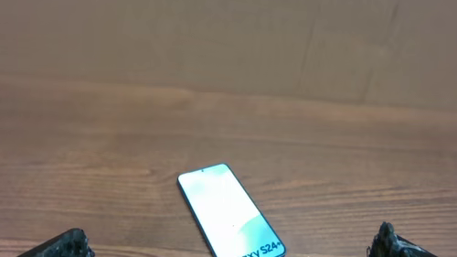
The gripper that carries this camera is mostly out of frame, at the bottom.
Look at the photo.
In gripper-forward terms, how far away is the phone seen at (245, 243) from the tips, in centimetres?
About 16.8 centimetres.
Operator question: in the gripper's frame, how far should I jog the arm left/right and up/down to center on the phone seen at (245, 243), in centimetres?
Right: 1.2 centimetres, down: 16.9 centimetres.
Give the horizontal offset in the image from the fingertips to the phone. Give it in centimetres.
Right: 1.2 centimetres.
